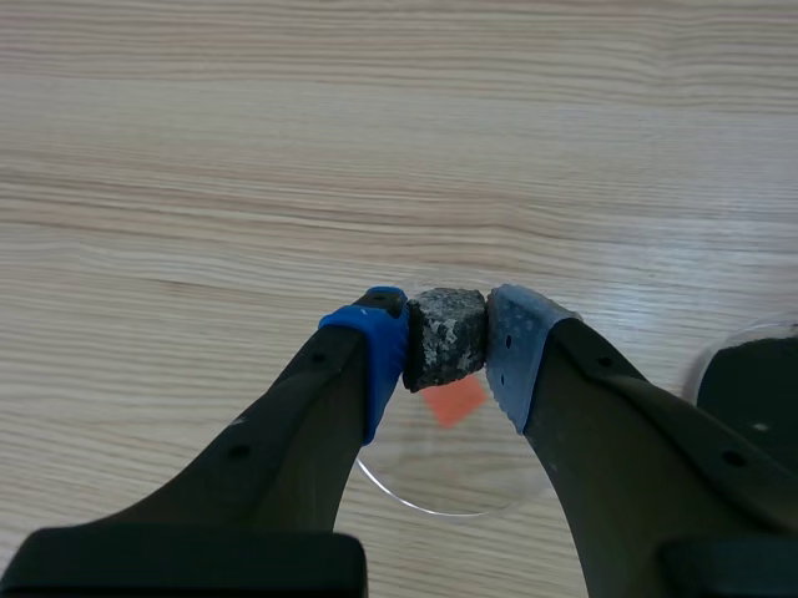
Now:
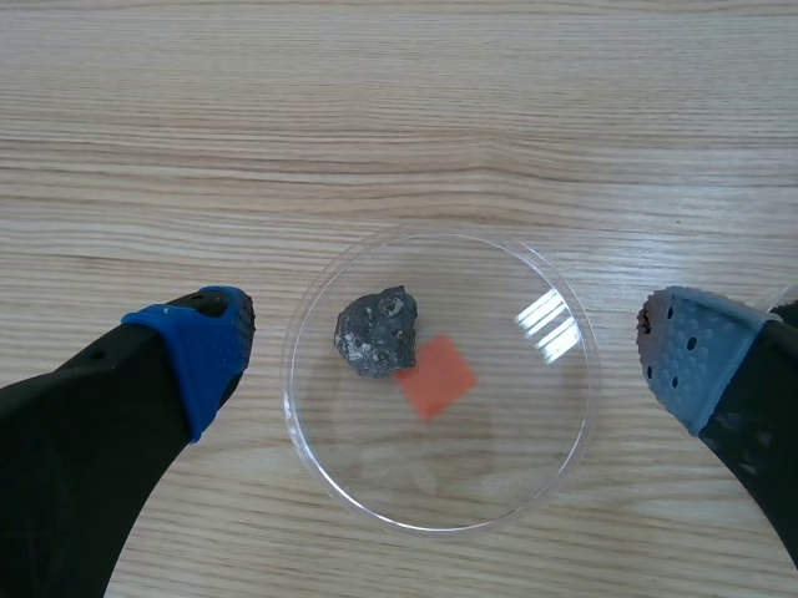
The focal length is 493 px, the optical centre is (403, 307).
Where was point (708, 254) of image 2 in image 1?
[675, 303]
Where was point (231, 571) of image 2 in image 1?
hidden
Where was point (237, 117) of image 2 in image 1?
[298, 174]
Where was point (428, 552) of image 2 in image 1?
[441, 530]
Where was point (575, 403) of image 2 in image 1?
hidden
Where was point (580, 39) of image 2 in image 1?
[579, 123]
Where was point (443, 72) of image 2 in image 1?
[466, 146]
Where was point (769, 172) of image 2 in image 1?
[727, 239]
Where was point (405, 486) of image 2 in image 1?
[425, 477]
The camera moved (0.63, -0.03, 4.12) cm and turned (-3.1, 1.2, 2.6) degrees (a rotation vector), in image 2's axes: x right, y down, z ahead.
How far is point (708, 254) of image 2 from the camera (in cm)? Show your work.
Same point in image 1: (675, 303)
Lens distortion: small
With the camera's turn undone = (675, 303) rotated by (3.1, -1.2, -2.6) degrees = (661, 264)
Parallax in x = 661 - 708 = -47 px
Pixels from centre = 661 - 403 = 258 px
Depth = (focal length * move right - pixels from centre * move ahead) / parallax = (493 * 0.63 - 258 * 4.12) / (-47) = (310.59 - 1062.96) / (-47) = -752.37 / (-47) = 16.0 cm
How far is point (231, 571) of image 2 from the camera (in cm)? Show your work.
Same point in image 1: hidden, so can't triangulate
Estimated depth ≈ 14.6 cm
